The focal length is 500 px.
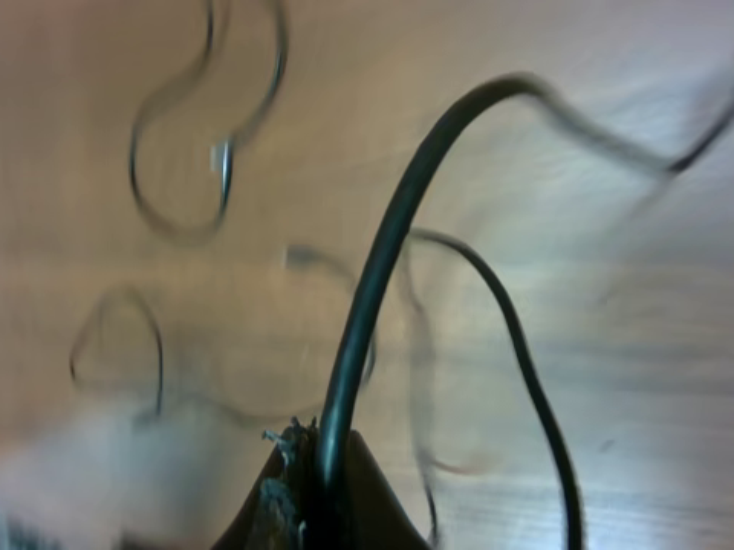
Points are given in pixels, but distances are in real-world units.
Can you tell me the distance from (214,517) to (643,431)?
1.474 ft

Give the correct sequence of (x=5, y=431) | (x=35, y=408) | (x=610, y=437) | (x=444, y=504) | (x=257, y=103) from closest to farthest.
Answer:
(x=610, y=437) → (x=444, y=504) → (x=257, y=103) → (x=35, y=408) → (x=5, y=431)

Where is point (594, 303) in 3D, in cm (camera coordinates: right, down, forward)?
(16.0, 2.0, 36.2)

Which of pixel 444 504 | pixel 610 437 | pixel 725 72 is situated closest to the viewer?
pixel 725 72

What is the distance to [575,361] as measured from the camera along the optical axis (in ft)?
1.22

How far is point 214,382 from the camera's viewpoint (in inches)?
20.91

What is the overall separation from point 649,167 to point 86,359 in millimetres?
655

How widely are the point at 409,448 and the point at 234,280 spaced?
0.24m

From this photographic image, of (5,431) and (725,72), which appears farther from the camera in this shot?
(5,431)

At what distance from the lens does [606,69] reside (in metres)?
0.34

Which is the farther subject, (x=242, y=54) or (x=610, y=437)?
(x=242, y=54)

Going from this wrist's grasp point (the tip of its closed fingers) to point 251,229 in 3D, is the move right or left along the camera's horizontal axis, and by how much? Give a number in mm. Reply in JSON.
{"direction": "left", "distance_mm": 109}

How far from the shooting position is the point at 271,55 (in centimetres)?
45.6

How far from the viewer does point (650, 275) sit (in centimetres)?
34.5

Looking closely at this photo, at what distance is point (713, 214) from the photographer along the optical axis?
1.071ft

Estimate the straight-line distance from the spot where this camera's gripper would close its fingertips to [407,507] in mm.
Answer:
393

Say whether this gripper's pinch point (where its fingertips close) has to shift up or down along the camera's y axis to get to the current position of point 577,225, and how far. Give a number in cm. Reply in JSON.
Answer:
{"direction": "up", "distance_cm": 7.0}

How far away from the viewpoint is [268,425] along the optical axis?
505 mm

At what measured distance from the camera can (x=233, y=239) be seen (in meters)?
0.50

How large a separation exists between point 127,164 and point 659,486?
590mm

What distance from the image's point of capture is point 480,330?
1.308 ft

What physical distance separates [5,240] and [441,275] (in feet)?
2.15

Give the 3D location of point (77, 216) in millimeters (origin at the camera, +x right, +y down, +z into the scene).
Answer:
(-372, -75, 608)

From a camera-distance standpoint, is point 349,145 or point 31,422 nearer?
point 349,145

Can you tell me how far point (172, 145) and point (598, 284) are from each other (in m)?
0.43

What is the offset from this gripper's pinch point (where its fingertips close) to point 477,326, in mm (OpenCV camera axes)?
(94, 6, 305)

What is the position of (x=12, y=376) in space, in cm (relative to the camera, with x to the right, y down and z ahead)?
(-54.2, 15.6, 71.7)
